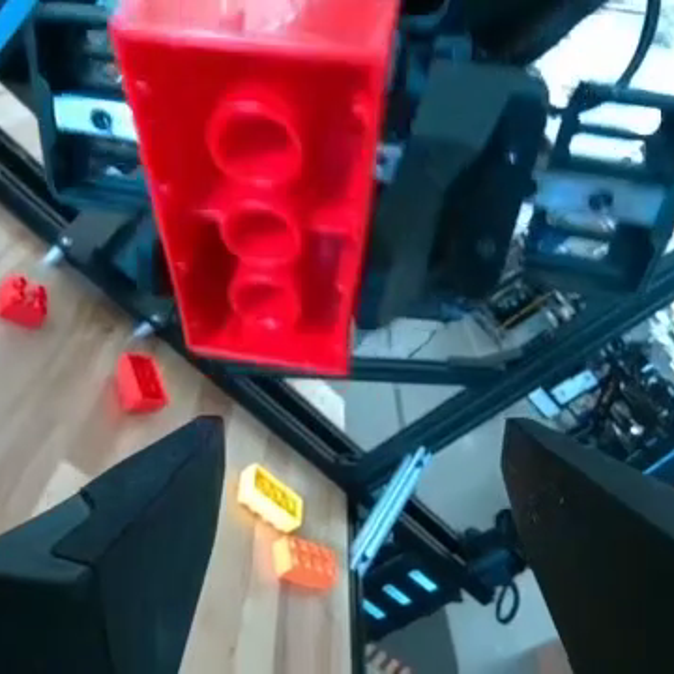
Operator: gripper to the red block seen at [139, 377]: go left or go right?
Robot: left
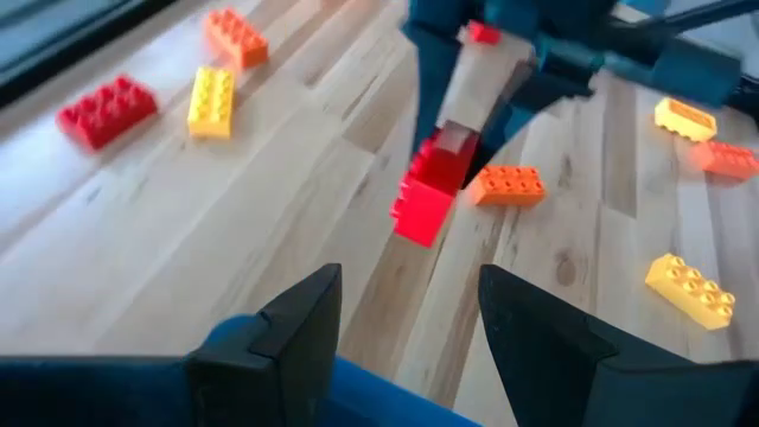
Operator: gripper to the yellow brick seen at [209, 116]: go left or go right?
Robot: left
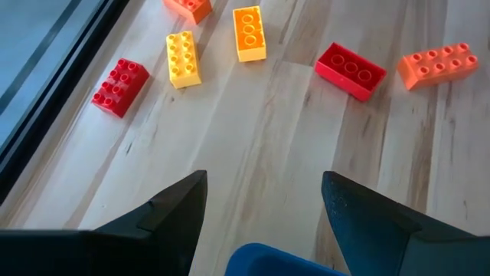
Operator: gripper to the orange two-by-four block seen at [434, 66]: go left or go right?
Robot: right
